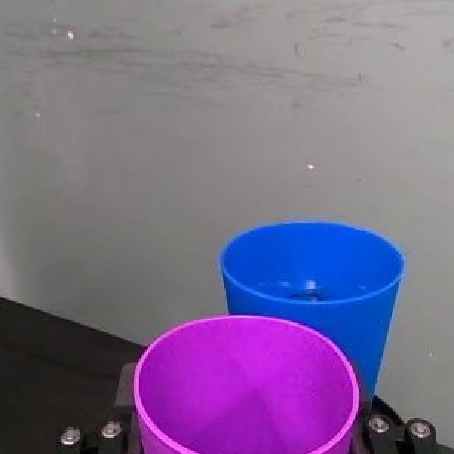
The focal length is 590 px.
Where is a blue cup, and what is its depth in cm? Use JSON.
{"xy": [318, 281], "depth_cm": 23.0}
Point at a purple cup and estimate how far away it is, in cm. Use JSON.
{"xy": [244, 420], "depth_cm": 15.9}
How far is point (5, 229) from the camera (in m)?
0.98
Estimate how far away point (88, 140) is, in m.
0.80
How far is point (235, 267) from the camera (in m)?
0.22
